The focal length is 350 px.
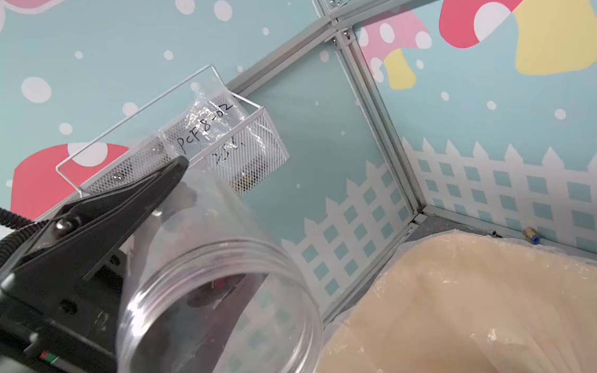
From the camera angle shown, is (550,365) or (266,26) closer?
(550,365)

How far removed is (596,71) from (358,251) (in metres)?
0.522

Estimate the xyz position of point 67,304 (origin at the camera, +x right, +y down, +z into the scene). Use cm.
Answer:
(-10.2, 5.0, 16.8)

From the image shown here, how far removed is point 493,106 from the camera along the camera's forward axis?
50.2cm

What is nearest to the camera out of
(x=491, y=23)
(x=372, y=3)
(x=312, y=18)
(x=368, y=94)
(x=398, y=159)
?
(x=491, y=23)

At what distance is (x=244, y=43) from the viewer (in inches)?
24.25

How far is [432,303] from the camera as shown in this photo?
30.4cm

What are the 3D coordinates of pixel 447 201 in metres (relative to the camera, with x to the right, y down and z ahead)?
(0.322, 0.030, 0.730)

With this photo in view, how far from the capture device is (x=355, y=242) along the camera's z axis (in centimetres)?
77.2

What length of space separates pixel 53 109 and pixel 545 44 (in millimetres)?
636

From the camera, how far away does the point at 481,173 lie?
59.9 centimetres

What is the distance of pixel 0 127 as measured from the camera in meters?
0.504

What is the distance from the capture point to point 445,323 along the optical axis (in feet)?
1.012

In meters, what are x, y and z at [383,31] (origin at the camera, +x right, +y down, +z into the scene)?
(0.148, -0.245, 0.603)

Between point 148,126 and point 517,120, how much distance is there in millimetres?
545

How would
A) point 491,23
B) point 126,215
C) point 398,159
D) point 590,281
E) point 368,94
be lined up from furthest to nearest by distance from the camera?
point 398,159 → point 368,94 → point 491,23 → point 590,281 → point 126,215

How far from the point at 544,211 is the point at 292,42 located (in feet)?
1.618

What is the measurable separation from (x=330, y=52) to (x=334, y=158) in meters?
0.186

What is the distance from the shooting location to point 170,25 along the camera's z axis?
0.570m

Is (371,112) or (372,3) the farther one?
(371,112)

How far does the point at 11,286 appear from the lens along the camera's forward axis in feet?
0.491

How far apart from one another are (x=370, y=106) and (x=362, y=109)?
0.069 feet

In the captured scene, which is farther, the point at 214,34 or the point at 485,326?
the point at 214,34
